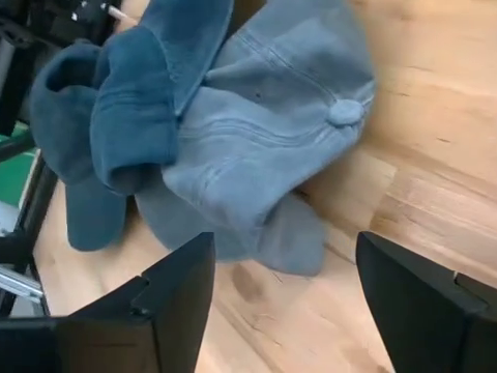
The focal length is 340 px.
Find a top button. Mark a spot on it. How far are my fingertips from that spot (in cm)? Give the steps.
Where the fingertips would meet: pixel (293, 244), depth ≈ 10.9 cm
Top button: pixel (347, 110), depth ≈ 15.9 cm
Ahead = object depth − fingertip depth = 15.9 − 10.9 = 5.0 cm
Right of the fingertips ≈ 3.1 cm
Down from the fingertips ≈ -5.5 cm
Total distance = √(ahead² + right² + down²) = √(5.0² + 3.1² + (-5.5)²) = 8.1 cm
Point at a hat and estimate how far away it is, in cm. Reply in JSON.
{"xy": [63, 94], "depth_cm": 26.3}
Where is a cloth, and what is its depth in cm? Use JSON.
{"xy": [272, 122], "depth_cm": 18.5}
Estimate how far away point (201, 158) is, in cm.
18.9
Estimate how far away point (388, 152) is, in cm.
17.7
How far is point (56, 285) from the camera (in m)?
0.466
